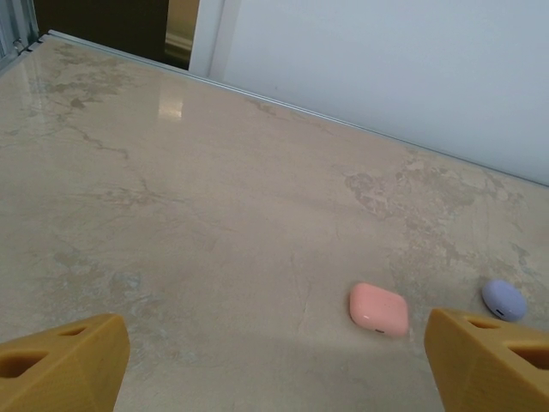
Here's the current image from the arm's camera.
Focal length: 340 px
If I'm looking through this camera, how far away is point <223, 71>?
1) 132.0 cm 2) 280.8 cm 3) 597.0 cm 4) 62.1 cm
4)
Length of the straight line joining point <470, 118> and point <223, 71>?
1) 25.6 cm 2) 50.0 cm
2)
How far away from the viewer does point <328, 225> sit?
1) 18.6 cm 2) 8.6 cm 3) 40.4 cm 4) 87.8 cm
3)
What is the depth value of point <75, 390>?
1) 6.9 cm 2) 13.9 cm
1)
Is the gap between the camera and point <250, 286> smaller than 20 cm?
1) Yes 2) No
2)
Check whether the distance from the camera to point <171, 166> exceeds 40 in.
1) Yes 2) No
2)
